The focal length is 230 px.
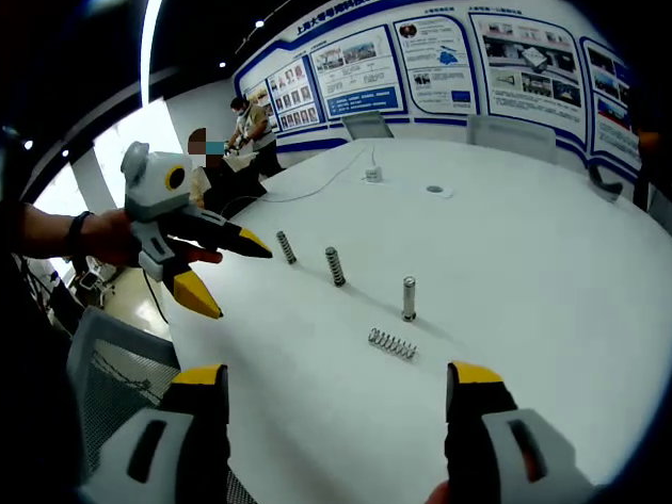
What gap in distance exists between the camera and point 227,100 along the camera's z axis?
3.483 m

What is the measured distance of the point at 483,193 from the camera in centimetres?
42.1

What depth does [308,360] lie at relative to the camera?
0.724 ft

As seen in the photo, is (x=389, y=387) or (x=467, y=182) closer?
(x=389, y=387)

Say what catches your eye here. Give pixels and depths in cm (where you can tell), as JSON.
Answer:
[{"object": "bare pin", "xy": [409, 299], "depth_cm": 21.4}, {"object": "loose spring", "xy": [393, 341], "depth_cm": 21.2}, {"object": "table", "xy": [547, 243]}]

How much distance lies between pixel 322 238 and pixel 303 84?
10.155 ft

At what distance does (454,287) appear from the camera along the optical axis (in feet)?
0.826

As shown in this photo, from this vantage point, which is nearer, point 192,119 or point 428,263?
point 428,263

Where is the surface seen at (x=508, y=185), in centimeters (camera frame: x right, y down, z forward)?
(43.9, -17.6, 43.3)

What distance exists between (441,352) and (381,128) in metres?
1.825

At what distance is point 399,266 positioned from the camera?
305mm

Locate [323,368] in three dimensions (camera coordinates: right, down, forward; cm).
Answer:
(-1.3, 12.0, 21.0)

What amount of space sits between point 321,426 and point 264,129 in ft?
8.174

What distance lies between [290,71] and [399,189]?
3.195m

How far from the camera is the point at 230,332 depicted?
0.274 m

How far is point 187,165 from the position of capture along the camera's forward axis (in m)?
0.184

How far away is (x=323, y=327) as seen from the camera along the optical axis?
253mm

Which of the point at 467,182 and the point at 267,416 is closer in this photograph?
the point at 267,416
